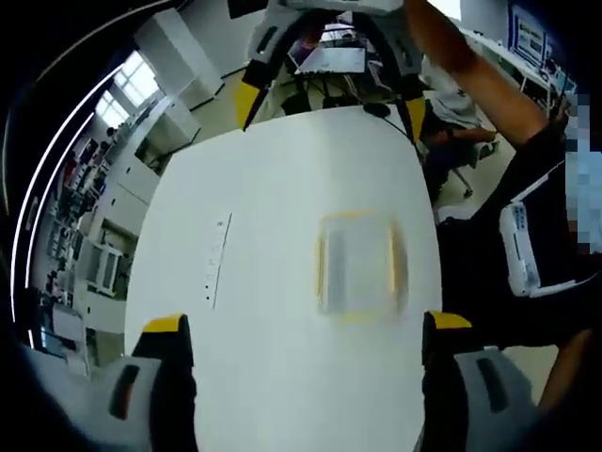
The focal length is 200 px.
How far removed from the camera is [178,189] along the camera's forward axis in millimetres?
753

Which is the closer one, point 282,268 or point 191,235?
point 282,268

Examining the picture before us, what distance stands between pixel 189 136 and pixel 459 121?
125.00 inches

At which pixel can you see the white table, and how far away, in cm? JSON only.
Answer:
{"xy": [282, 188], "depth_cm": 57.0}

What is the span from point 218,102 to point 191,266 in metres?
3.595

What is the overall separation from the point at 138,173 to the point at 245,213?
2.111 m

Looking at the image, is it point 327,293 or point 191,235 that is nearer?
point 327,293

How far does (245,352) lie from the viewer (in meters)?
0.403

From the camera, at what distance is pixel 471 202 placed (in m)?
1.063

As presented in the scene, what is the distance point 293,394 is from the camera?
333 millimetres

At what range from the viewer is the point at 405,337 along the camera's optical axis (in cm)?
32.8

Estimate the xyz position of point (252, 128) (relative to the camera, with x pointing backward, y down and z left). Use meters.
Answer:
(-0.764, -0.417, 0.231)

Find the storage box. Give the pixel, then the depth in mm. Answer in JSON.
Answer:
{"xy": [357, 264], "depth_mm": 425}

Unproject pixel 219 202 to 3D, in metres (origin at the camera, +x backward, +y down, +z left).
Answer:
(-0.626, -0.076, 0.293)

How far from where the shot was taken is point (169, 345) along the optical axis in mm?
62

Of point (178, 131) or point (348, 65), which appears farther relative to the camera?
point (178, 131)

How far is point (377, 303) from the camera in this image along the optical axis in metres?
0.378

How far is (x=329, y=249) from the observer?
1.504 ft

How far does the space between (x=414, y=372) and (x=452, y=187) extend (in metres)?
1.357
